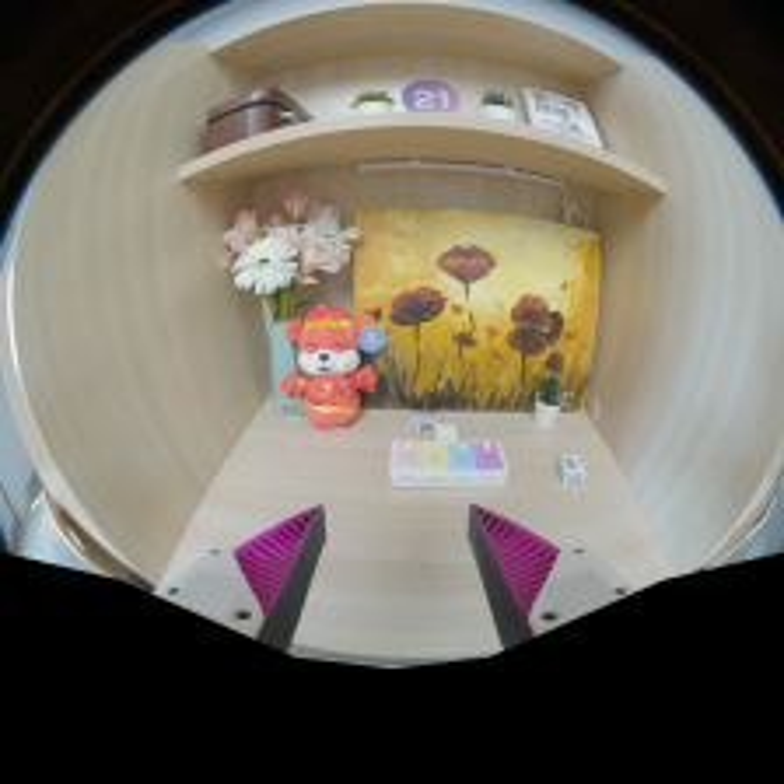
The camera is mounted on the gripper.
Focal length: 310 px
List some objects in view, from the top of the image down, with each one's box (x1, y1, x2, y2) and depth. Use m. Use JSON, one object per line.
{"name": "pink and white flower", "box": [284, 189, 308, 224], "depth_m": 0.430}
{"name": "pink and white flower", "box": [304, 200, 326, 224], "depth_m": 0.475}
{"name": "poppy flower painting", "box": [354, 206, 598, 410], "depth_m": 0.534}
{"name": "pink and white flower", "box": [266, 206, 290, 228], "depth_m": 0.466}
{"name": "pink and white flower", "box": [217, 210, 262, 270], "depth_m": 0.425}
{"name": "pink and white flower", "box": [266, 224, 304, 252], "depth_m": 0.429}
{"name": "pink and white flower", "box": [301, 234, 343, 276], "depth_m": 0.468}
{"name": "red plush toy", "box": [280, 304, 385, 430], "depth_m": 0.538}
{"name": "blue flower vase", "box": [270, 322, 304, 416], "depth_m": 0.547}
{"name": "potted plant", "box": [536, 354, 564, 427], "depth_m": 0.535}
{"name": "white pill organizer box", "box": [388, 441, 508, 486], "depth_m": 0.448}
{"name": "small white box", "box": [556, 455, 588, 486], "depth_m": 0.426}

